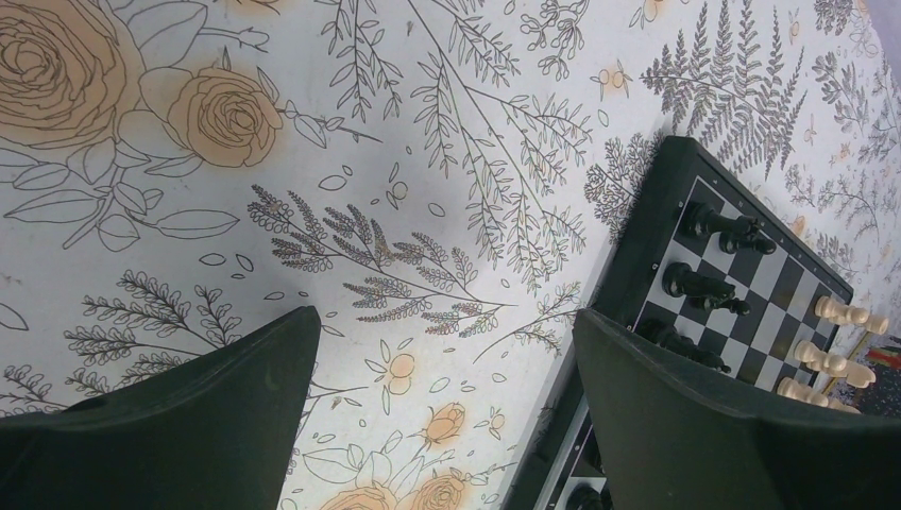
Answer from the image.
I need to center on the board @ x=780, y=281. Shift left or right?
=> Right
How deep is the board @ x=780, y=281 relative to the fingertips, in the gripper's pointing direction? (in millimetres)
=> 97 mm
